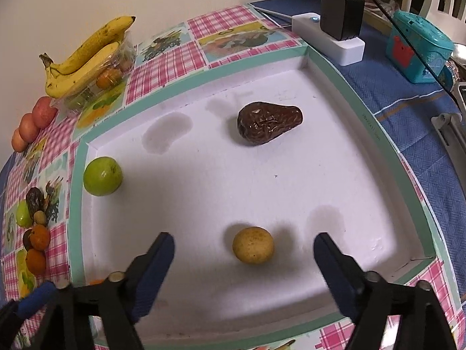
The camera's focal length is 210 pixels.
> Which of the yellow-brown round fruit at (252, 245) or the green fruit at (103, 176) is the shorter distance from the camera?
the yellow-brown round fruit
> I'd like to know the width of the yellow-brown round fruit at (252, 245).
2.7 centimeters
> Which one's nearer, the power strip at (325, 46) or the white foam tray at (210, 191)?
the white foam tray
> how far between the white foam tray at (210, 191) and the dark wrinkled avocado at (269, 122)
7.1 centimeters
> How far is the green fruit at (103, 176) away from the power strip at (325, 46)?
29.4 centimeters
